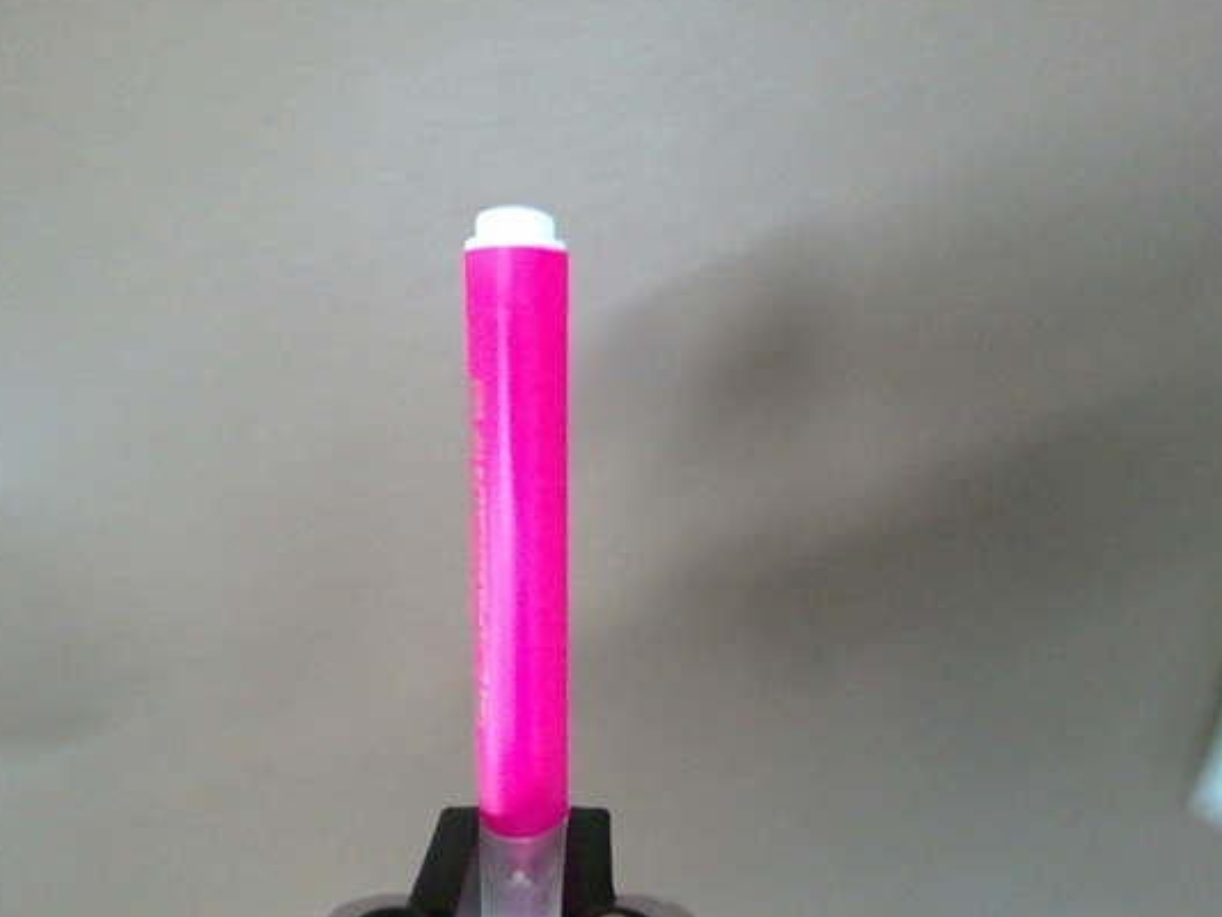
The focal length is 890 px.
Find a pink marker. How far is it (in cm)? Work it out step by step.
Location: (512, 253)
Opposite edges: (475, 616), (567, 616)
Apparent size = 567 - 475 = 92 px
Real size ~ 1.4 cm
Depth = focal length * real size / apparent size = 890 * 1.4 / 92 = 13.5 cm
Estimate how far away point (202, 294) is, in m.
0.267
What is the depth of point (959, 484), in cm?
25.0
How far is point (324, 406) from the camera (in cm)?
27.3
